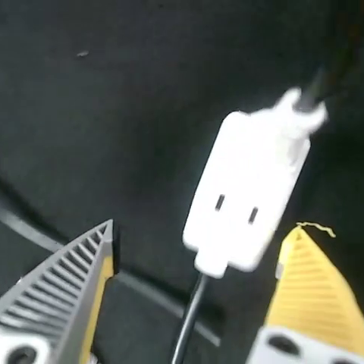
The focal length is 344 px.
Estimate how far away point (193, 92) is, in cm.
13.7
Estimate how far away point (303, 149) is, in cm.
11.0
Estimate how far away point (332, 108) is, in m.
0.127
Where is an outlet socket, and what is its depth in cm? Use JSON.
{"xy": [249, 186], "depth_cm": 11.4}
